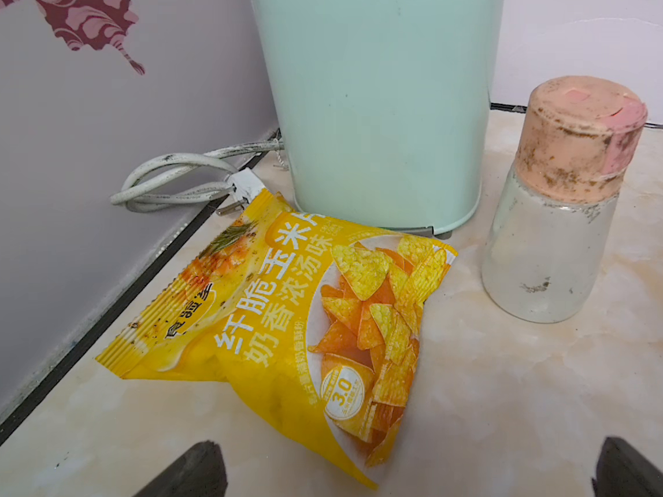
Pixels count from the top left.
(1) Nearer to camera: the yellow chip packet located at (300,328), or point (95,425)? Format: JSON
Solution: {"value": "yellow chip packet located at (300,328)"}
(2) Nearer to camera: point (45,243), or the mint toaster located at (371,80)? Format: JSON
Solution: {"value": "mint toaster located at (371,80)"}
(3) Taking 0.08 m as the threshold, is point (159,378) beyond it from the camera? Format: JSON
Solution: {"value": true}
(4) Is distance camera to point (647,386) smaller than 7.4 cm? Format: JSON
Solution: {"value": false}
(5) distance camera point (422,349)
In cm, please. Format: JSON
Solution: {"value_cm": 20.3}
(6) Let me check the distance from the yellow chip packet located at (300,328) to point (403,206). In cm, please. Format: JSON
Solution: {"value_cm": 9.6}
